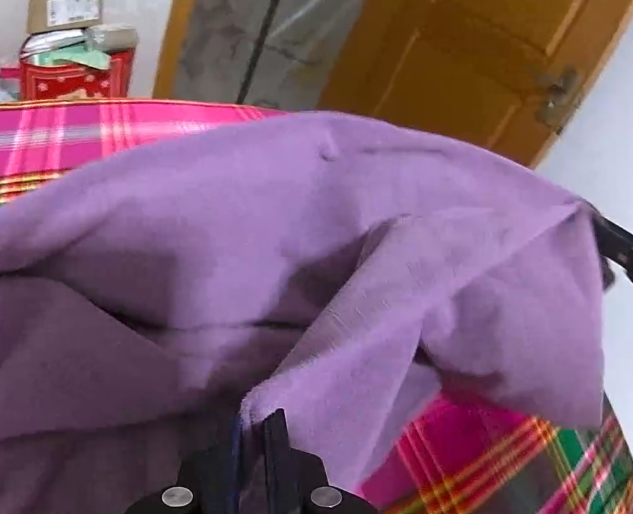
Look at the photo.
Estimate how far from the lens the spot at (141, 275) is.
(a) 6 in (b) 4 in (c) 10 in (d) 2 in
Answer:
a
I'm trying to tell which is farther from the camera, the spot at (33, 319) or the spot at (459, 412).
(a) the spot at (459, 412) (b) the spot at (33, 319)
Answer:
a
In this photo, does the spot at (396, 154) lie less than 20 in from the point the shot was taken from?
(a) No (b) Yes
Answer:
b
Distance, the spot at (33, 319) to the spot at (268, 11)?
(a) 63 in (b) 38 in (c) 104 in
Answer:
a
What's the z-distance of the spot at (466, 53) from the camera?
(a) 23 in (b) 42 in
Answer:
b
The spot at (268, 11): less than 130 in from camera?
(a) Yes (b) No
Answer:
a
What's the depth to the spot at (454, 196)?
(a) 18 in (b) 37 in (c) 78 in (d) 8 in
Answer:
d
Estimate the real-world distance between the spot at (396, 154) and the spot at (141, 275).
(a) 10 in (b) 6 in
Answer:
b
